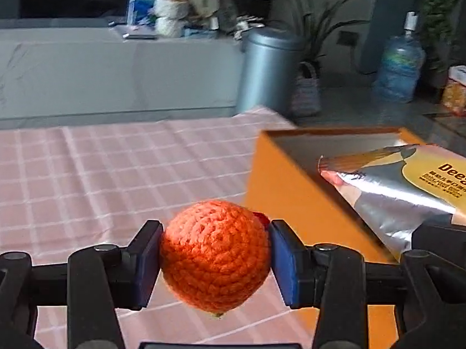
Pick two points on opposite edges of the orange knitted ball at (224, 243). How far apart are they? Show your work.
True span ≈ 3.6 cm
Edges: (175, 293), (254, 214)
Apparent span = √((254 - 175)² + (293 - 214)²) = 112 px
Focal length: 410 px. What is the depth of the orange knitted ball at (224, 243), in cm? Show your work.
Distance from the camera = focal length × true span / apparent span = 410 × 3.6 / 112 = 13.2 cm
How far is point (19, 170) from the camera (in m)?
0.50
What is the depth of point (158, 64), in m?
1.69
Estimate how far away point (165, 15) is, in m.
1.72
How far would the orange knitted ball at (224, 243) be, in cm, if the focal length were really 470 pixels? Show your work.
Distance from the camera = focal length × true span / apparent span = 470 × 3.6 / 112 = 15.1 cm
